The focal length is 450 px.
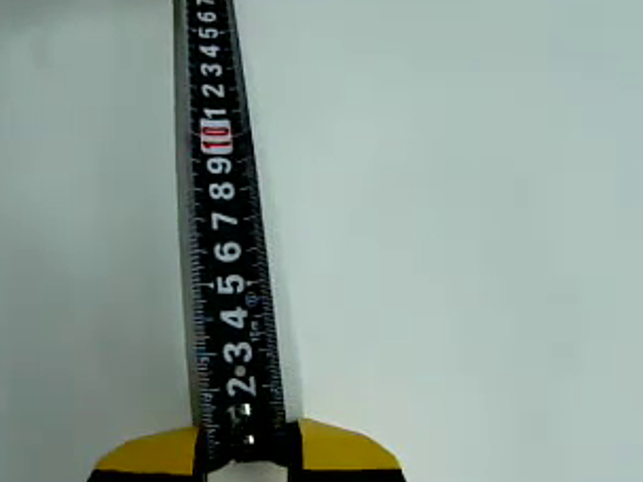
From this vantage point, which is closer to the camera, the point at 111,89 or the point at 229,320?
the point at 229,320

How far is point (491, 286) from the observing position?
0.494ft

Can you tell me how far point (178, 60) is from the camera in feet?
0.492

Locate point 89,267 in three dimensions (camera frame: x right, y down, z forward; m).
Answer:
(-0.076, 0.010, 0.134)

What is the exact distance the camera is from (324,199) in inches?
5.94

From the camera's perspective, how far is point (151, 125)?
0.493ft

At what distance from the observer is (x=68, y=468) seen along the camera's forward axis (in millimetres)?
115

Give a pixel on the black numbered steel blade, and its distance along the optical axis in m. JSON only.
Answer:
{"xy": [212, 153], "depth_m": 0.130}

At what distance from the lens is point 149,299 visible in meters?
0.134

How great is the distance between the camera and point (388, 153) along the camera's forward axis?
0.159 meters

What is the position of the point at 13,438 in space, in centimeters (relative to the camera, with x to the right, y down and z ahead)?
(-9.9, 7.0, 11.4)

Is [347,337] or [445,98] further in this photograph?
[445,98]

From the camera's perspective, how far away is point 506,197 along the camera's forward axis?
161mm

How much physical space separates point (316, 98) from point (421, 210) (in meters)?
0.057

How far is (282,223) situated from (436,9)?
0.126 meters

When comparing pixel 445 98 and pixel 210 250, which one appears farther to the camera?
pixel 445 98

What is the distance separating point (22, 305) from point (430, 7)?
0.209 m

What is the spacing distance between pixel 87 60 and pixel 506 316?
19.0cm
